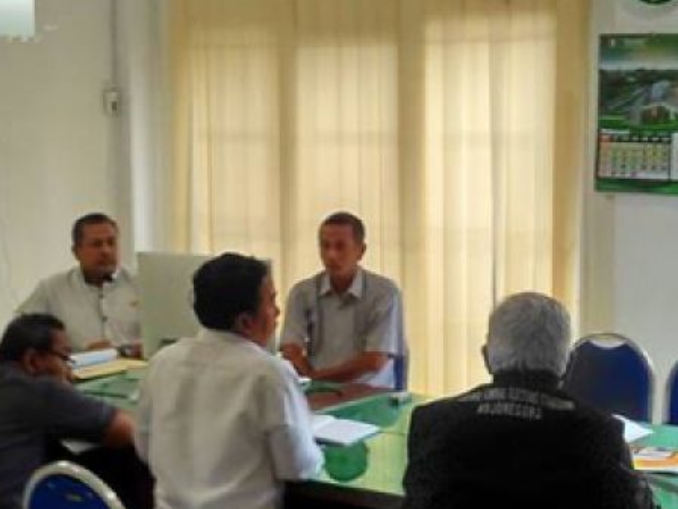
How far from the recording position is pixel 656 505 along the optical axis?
110 inches

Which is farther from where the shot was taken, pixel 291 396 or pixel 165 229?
pixel 165 229

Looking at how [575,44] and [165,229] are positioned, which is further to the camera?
[165,229]

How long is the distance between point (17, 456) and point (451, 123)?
2.75 meters

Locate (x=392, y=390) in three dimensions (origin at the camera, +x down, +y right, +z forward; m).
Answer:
(0.45, 0.18, 4.38)

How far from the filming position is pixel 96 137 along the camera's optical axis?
252 inches

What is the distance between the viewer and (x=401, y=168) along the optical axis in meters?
5.72

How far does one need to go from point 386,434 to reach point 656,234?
1.77m

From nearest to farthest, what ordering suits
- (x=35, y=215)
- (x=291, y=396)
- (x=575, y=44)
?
(x=291, y=396) < (x=575, y=44) < (x=35, y=215)

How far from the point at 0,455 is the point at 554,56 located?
2849 millimetres

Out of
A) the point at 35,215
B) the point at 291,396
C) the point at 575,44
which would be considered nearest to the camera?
the point at 291,396

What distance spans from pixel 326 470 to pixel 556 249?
7.53 feet

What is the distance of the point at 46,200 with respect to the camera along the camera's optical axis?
6186 millimetres

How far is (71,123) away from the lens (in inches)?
247

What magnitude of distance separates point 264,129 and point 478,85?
1192 mm

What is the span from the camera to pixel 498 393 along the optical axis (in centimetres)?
253

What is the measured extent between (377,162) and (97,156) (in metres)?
1.48

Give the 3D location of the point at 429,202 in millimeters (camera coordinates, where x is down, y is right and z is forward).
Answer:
(-229, 393, 5680)

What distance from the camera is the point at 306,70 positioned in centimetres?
601

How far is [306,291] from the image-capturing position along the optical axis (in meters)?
4.74

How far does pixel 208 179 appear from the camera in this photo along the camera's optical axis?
641cm

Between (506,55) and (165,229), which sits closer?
(506,55)

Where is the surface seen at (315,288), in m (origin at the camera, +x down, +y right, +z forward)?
(0.12, -0.08, 4.73)
